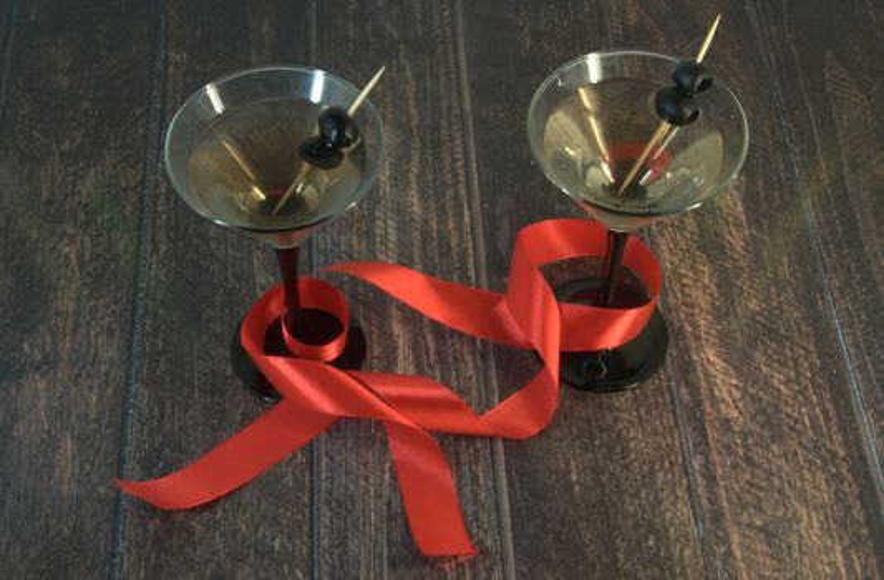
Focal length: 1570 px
1. How wide does the glass rim at 281,68 measure (inches)?
Something like 4.0 inches.
2. Does the martini glass at 597,168 stretch wider than 2.1 inches? Answer yes or no.
Yes
3. Compare the cocktail pick at 665,121 with the martini glass at 597,168 and say which is bigger.
It's the martini glass.
4. Say the depth of the red satin ribbon. Measure in inches.
Depth: 31.2 inches.
